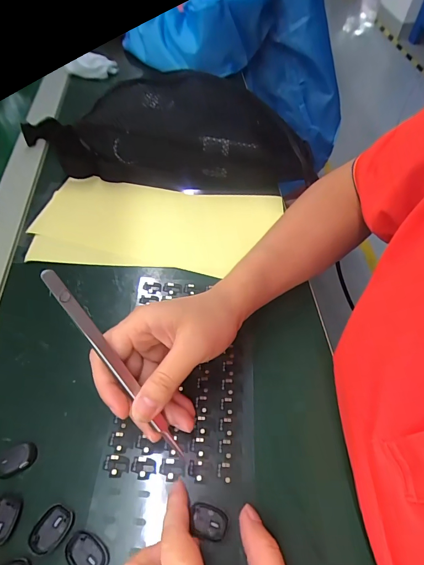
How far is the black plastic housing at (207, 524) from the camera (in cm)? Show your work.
Edges: (209, 504), (209, 541)
Physical size parallel to the image plane: about 2.4 cm
Apparent size = 541 - 504 = 37 px
Focal length: about 360 px
Depth = focal length * physical size / apparent size = 360 * 2.4 / 37 = 23.4 cm
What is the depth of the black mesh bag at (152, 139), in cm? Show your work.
Edges: (23, 139), (304, 141)
Physical size parallel to the image plane: about 34.5 cm
Apparent size = sqrt((304 - 23)^2 + (141 - 139)^2) = 281 px
Depth = focal length * physical size / apparent size = 360 * 34.5 / 281 = 44.2 cm
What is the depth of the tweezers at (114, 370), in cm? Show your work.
Edges: (44, 270), (183, 455)
Physical size parallel to the image plane: about 15.6 cm
Apparent size = sqrt((183 - 44)^2 + (455 - 270)^2) = 231 px
Depth = focal length * physical size / apparent size = 360 * 15.6 / 231 = 24.3 cm
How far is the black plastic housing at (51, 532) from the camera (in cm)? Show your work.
Edges: (67, 508), (33, 552)
Physical size parallel to the image plane: about 3.6 cm
Apparent size = sqrt((67 - 33)^2 + (552 - 508)^2) = 56 px
Depth = focal length * physical size / apparent size = 360 * 3.6 / 56 = 23.1 cm
